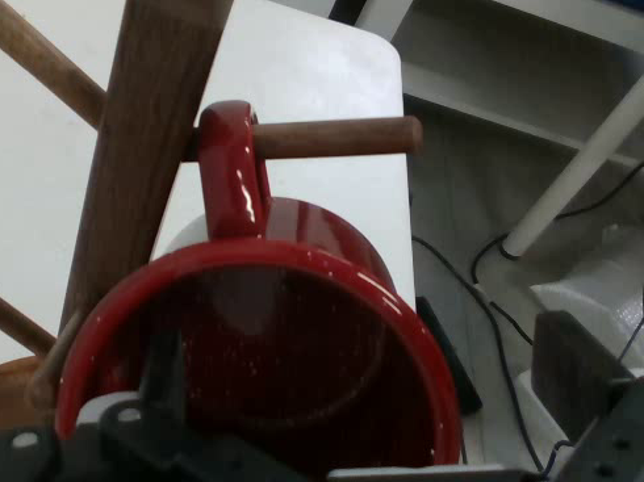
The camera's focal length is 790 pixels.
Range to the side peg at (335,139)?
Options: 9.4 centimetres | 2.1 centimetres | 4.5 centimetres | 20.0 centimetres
20.0 centimetres

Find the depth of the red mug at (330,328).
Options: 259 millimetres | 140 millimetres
259 millimetres

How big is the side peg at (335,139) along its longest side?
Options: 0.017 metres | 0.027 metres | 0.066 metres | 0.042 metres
0.042 metres

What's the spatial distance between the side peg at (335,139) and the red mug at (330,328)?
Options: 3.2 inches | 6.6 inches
3.2 inches

